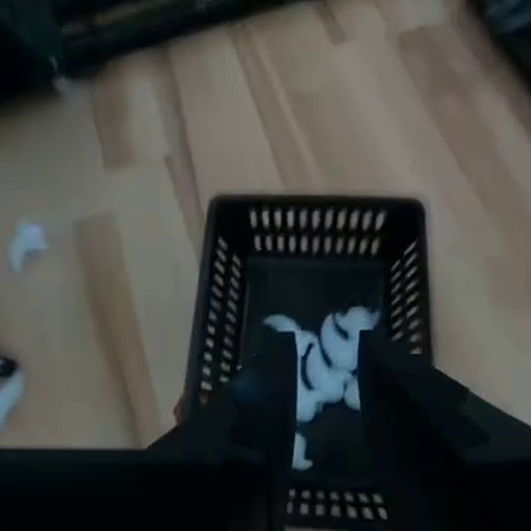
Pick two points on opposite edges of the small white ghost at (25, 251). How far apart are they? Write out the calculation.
Physical size ≈ 3.2 cm
Edge pixels: (16, 272), (37, 226)
Apparent size = √((37 − 16)² + (272 − 226)²) = 51 px
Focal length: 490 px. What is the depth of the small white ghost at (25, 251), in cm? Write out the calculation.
Depth = focal length × physical size ÷ apparent size = 490 × 3.2 ÷ 51 = 30.7 cm
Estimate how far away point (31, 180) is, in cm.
33.7
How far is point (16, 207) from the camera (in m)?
0.329
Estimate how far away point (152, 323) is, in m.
0.290
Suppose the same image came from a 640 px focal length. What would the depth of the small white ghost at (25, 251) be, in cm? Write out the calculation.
Depth = focal length × physical size ÷ apparent size = 640 × 3.2 ÷ 51 = 40.2 cm
